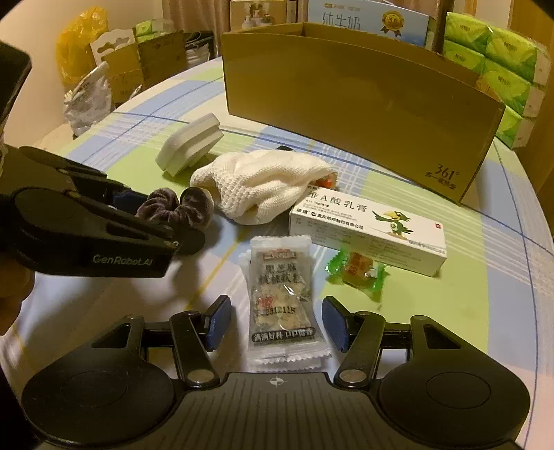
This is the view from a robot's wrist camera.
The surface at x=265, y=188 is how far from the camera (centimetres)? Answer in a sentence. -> It's roughly 18.2 cm from the lens.
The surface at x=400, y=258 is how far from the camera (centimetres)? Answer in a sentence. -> It's roughly 18.4 cm from the lens.
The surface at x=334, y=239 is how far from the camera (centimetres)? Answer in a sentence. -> It's roughly 19.5 cm from the lens.
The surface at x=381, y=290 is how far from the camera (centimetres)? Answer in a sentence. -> It's roughly 17.9 cm from the lens.
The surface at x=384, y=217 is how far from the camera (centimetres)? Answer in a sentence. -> It's roughly 19.1 cm from the lens.
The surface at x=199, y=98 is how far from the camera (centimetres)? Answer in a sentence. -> It's roughly 40.3 cm from the lens.
